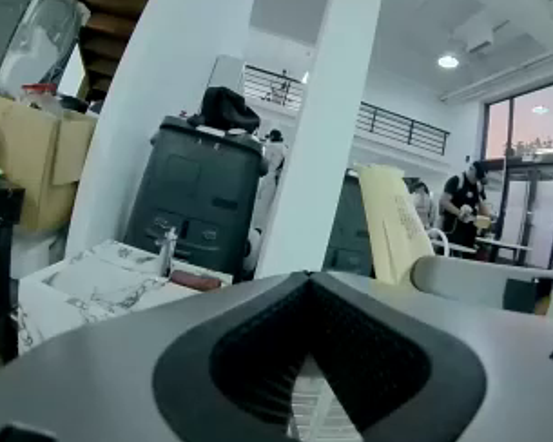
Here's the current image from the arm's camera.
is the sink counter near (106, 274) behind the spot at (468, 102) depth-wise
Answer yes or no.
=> No.
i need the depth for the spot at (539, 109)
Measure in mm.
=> 4126 mm or so.
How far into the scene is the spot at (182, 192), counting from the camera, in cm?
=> Looks like 124.6 cm.
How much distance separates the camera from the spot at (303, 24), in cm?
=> It's 503.3 cm away.
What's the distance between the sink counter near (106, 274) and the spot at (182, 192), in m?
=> Around 0.522 m.
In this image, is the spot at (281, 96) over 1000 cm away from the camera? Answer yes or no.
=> No.
